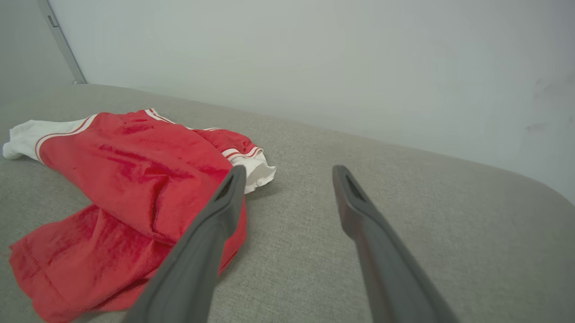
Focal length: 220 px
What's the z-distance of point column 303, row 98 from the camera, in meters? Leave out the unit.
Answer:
0.578
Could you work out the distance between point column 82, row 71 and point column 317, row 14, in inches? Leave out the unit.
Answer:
34.6
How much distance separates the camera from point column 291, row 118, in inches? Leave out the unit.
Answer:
24.5
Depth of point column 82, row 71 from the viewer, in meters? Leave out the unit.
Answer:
0.775
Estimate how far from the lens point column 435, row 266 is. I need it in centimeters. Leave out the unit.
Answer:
21.1
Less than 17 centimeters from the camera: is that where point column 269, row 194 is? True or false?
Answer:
False.
